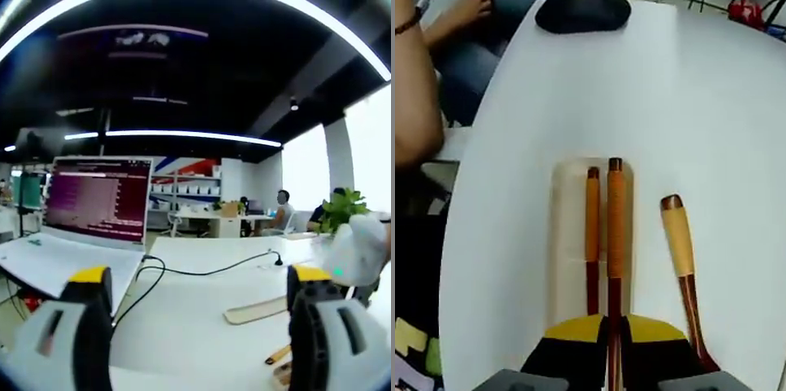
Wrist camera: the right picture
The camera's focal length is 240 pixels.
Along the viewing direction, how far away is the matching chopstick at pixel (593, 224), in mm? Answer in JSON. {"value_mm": 154}
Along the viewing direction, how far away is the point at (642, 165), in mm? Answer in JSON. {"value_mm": 171}
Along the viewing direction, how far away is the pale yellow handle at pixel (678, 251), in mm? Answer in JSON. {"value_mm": 149}
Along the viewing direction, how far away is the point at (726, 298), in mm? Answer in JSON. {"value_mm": 144}
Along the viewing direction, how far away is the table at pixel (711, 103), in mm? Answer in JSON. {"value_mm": 181}
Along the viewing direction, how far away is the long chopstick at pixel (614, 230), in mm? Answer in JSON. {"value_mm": 126}
